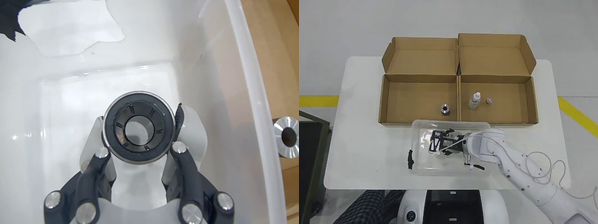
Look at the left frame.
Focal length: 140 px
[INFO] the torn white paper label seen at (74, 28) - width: 2.8 inches
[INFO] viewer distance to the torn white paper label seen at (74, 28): 4.2 inches
